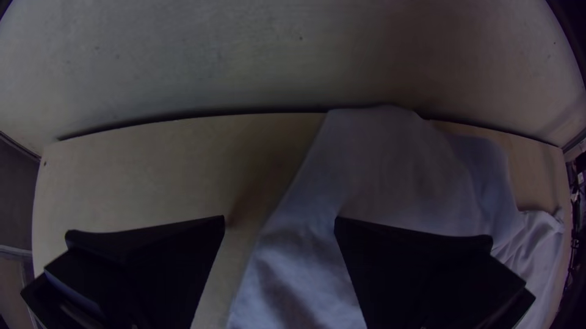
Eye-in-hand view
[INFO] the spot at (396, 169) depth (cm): 12.8
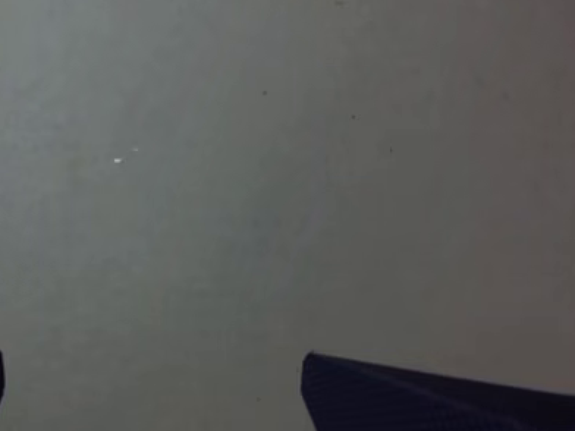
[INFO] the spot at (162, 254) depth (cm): 60.2
